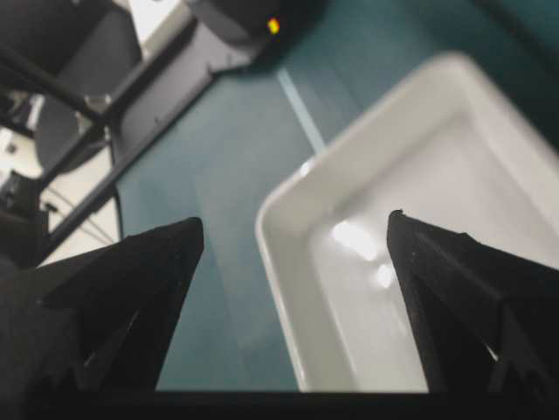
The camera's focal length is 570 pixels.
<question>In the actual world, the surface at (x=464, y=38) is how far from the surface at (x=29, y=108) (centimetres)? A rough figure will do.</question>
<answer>356 centimetres</answer>
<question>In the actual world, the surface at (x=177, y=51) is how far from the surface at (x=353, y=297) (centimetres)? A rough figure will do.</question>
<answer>53 centimetres</answer>
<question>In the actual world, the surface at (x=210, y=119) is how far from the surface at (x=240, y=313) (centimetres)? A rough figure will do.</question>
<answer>27 centimetres</answer>
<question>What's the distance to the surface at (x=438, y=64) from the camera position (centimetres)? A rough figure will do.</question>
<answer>43 centimetres</answer>
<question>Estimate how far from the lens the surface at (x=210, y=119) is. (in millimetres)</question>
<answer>685 millimetres</answer>
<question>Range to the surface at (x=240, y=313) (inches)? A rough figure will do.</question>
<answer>20 inches</answer>
